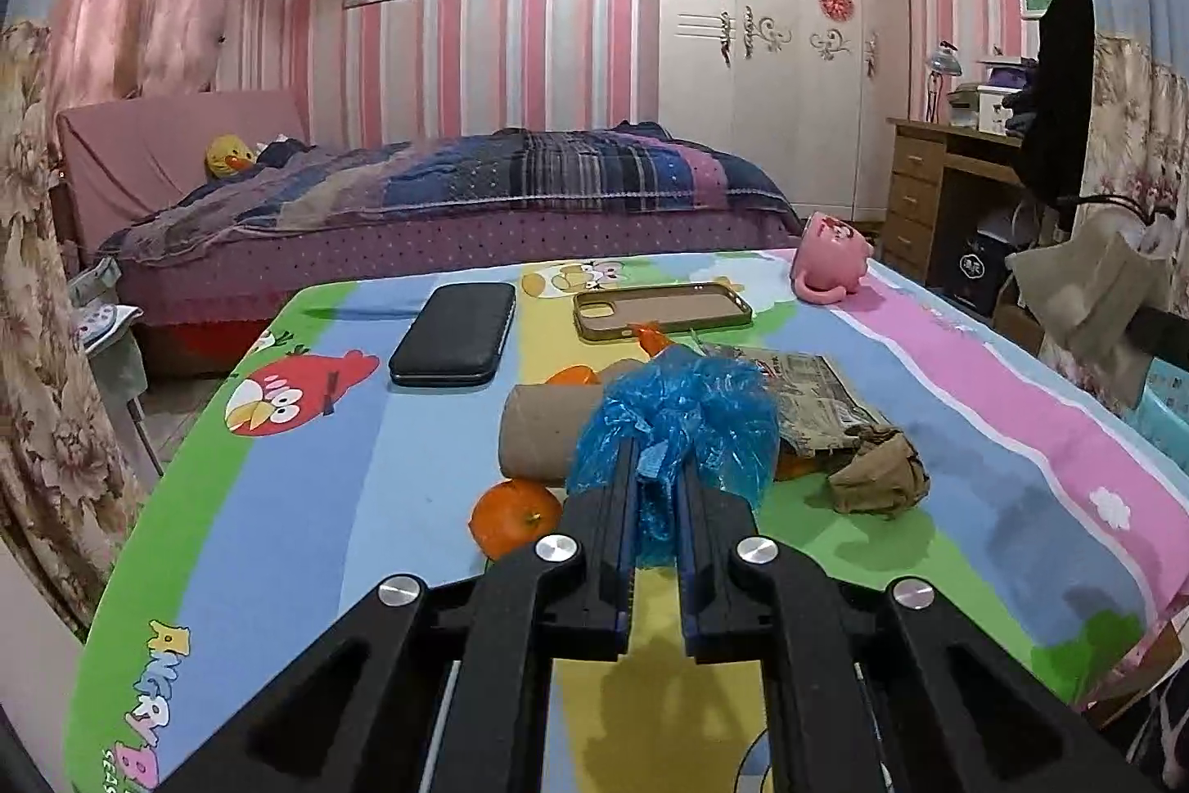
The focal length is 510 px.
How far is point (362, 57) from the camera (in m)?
2.427
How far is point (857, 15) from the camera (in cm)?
237.2
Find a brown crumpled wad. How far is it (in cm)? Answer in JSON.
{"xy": [880, 475], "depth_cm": 20.7}
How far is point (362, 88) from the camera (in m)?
2.512
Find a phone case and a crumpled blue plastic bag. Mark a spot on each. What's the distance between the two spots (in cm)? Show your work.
Phone case: pixel (659, 312), depth ~ 44.3 cm
Crumpled blue plastic bag: pixel (680, 422), depth ~ 12.8 cm
Offset in the image plane ~ 3.8 cm
Depth offset = 44.3 - 12.8 = 31.5 cm
Straight-line distance = sqrt(offset in the image plane**2 + depth offset**2) = sqrt(3.8**2 + 31.5**2) = 31.7 cm
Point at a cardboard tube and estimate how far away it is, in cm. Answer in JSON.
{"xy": [545, 434], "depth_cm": 21.1}
